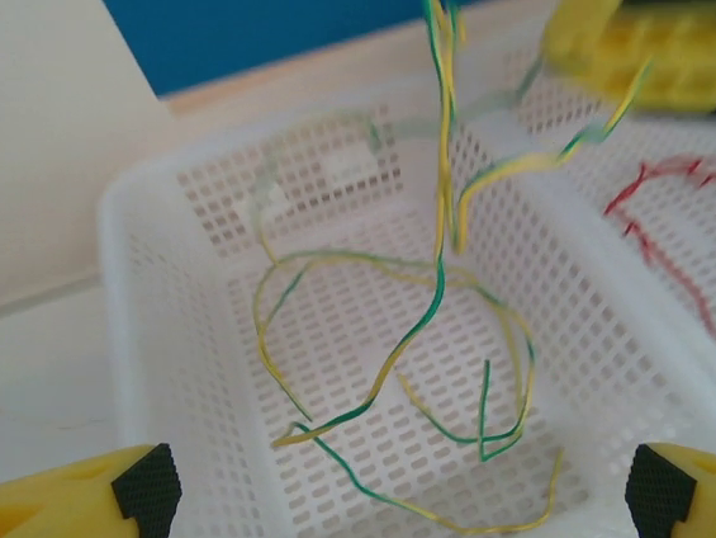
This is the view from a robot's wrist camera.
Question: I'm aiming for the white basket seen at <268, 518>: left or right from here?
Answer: left

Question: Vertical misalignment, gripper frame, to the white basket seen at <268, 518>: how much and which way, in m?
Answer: 0.181 m down

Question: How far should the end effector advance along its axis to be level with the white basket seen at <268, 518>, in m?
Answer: 0.136 m

